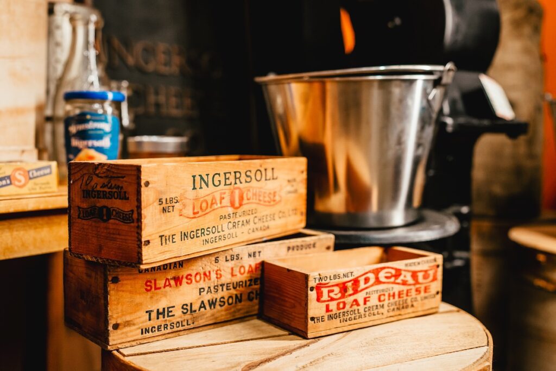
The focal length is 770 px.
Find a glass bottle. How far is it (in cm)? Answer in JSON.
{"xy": [78, 75], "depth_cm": 126.3}
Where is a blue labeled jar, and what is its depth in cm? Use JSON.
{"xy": [92, 125], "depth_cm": 111.5}
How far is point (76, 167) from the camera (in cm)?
90.4
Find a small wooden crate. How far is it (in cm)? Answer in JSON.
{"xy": [172, 292], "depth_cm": 93.2}
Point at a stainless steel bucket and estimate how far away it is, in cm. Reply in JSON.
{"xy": [360, 138], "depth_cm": 106.7}
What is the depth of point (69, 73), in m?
1.265
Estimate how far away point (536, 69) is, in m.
1.626
